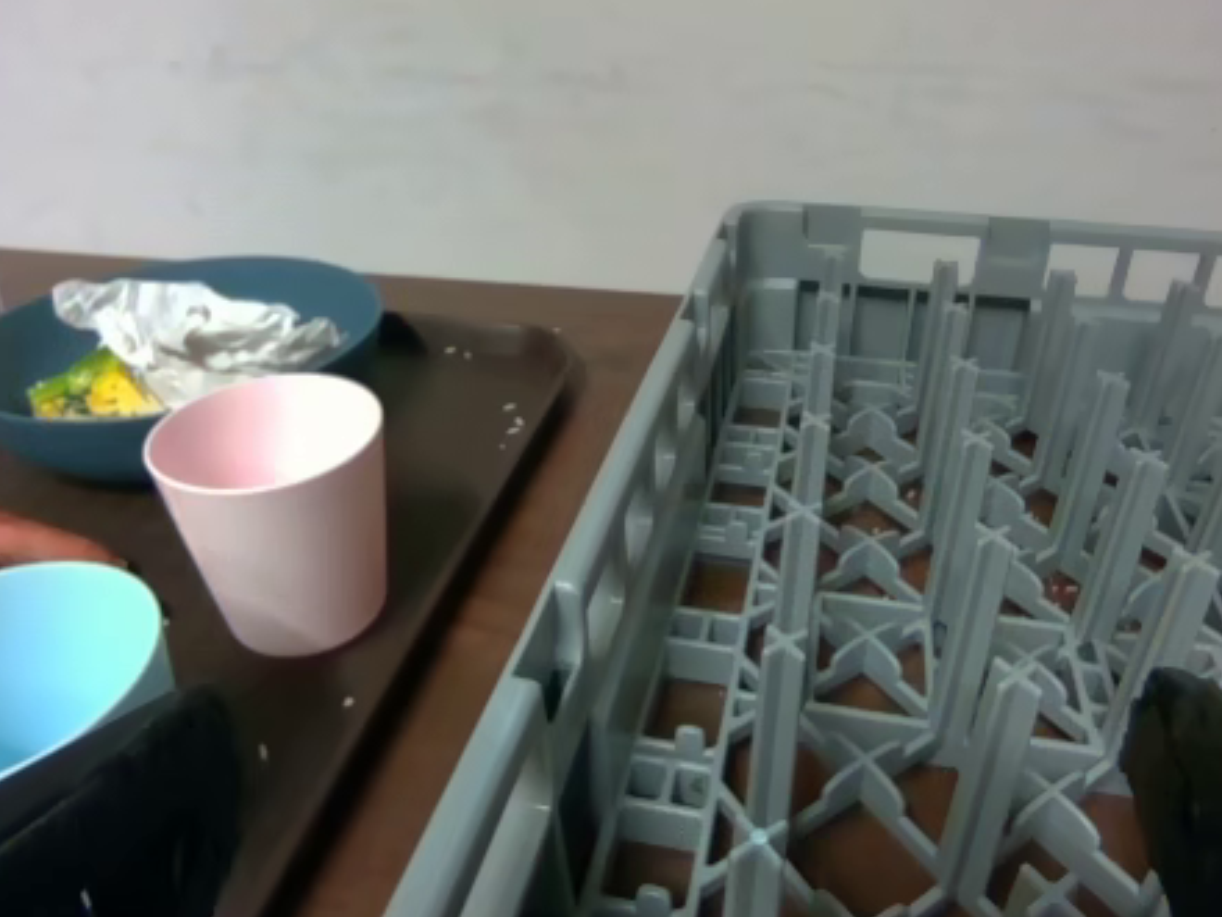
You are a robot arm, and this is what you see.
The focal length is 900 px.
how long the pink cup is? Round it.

10 cm

